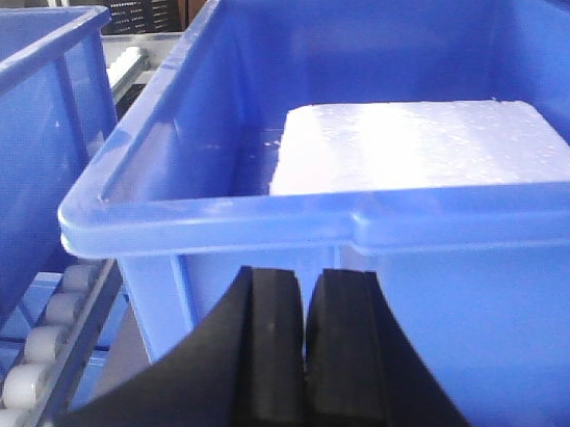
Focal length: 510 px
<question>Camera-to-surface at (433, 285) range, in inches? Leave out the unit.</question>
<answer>8.7</answer>
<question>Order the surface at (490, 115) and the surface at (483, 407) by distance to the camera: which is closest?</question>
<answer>surface at (483, 407)</answer>
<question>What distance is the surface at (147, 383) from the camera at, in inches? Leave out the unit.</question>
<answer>3.0</answer>
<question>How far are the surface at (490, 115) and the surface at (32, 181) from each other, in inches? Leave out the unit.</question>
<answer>16.4</answer>
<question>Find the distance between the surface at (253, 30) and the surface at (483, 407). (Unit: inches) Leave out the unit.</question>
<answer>18.5</answer>
